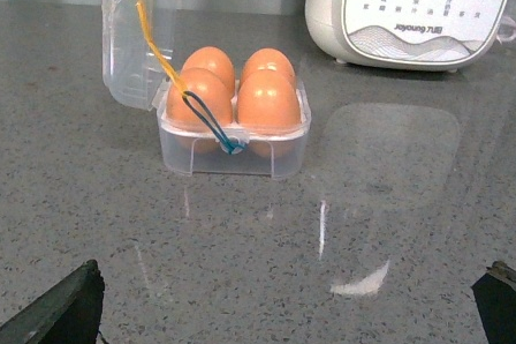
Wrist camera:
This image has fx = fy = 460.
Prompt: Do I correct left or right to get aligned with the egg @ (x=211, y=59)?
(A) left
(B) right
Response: A

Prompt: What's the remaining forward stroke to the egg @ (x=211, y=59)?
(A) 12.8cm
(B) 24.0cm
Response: B

